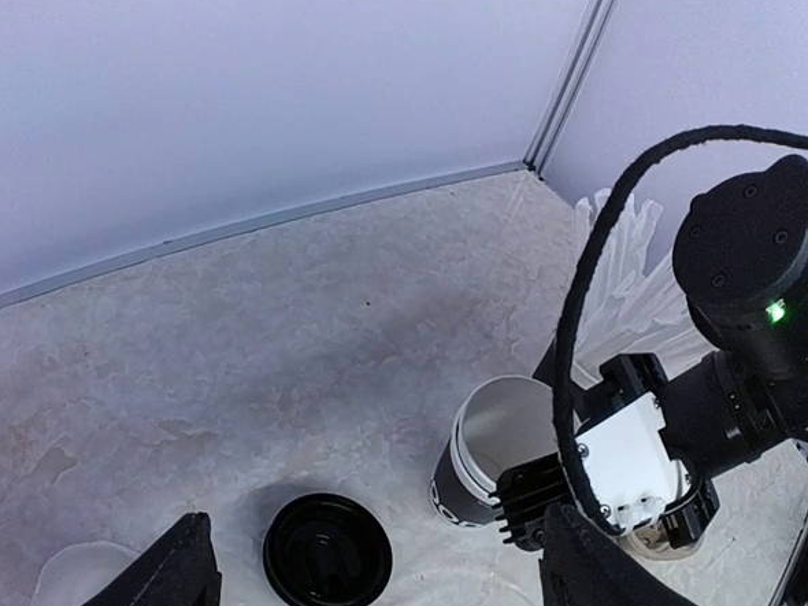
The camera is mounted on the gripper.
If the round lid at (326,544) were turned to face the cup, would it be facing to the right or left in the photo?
right
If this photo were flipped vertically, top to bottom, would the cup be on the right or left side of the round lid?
right
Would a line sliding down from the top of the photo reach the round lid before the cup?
no
